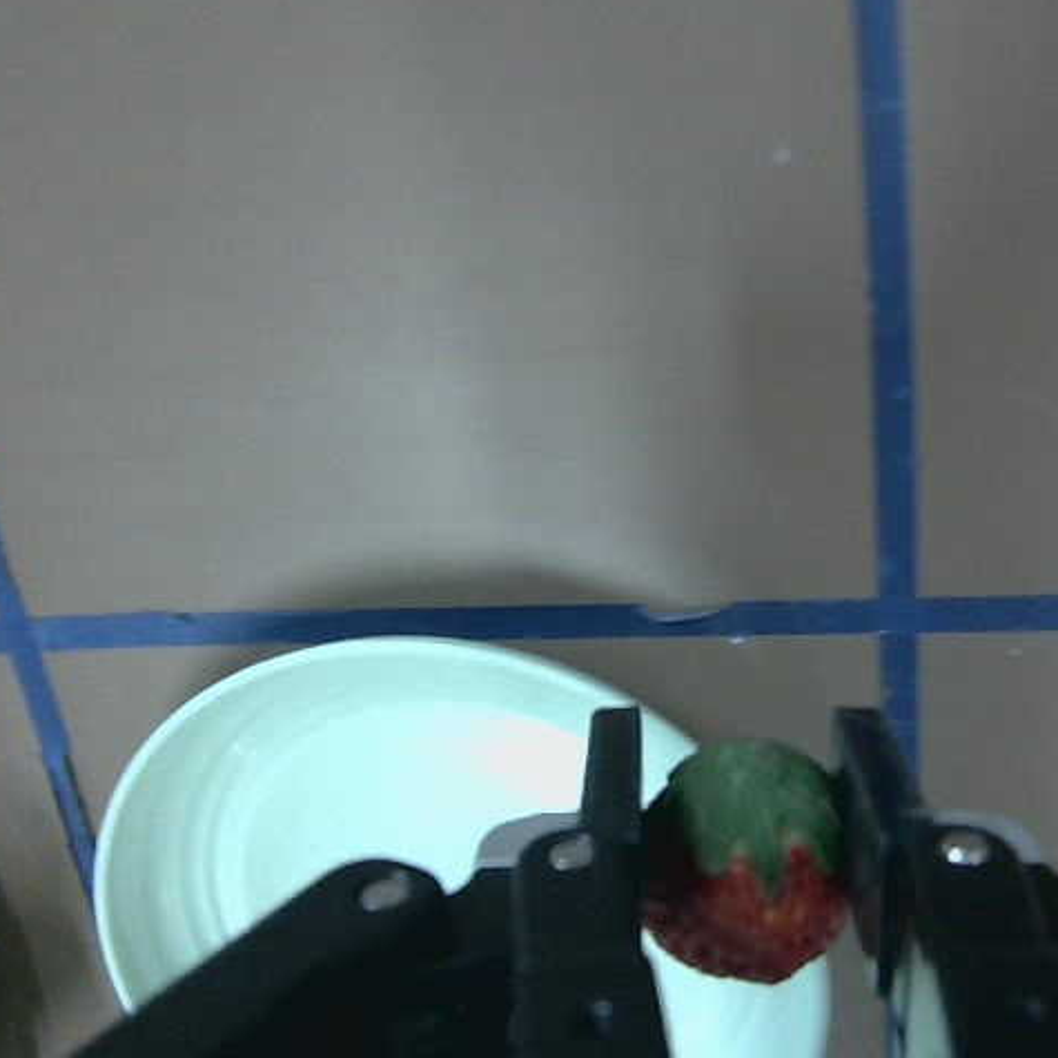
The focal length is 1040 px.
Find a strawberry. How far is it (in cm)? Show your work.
Position in the image: (745, 900)
Endpoints: (745, 740), (745, 978)
Apparent size = 978 − 740 = 238 px
Actual size ≈ 3.0 cm
Depth = focal length × actual size / apparent size = 1040 × 3.0 / 238 = 13.1 cm
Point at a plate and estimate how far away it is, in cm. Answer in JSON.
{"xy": [332, 756], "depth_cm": 27.9}
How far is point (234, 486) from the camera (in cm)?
26.3
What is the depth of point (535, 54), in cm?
22.2
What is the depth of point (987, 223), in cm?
22.5
